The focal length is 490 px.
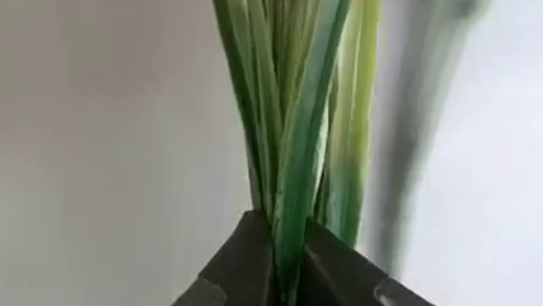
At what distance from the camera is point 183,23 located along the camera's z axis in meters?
0.150

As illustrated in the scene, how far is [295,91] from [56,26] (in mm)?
75

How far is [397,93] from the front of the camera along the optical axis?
0.193 meters

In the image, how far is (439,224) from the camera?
20.1cm

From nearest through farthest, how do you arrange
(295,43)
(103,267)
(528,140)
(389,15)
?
(295,43)
(103,267)
(389,15)
(528,140)

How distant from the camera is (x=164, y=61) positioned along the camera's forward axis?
0.479 feet

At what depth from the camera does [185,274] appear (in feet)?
0.480

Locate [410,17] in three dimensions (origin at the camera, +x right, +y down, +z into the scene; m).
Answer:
(0.055, -0.054, 0.198)

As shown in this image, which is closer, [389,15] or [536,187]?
[389,15]

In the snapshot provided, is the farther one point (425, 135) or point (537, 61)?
point (537, 61)

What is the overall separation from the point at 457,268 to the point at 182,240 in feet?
0.395

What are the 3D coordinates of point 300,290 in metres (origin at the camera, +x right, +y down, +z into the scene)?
(0.005, 0.024, 0.087)

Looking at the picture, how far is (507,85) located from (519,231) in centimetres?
6.5

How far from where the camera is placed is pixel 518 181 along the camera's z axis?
22.7 centimetres

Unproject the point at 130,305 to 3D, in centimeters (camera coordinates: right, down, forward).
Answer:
(-4.0, 4.3, 13.7)

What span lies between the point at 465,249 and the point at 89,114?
0.519 ft

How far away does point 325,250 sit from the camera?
3.40 inches

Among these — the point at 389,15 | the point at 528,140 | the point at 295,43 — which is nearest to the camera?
the point at 295,43

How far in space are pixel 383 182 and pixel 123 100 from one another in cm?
10.1

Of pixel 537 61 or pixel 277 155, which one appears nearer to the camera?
pixel 277 155

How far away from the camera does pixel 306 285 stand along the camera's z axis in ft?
0.273

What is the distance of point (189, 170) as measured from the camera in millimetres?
149

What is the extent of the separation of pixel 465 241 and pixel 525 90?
0.257 ft
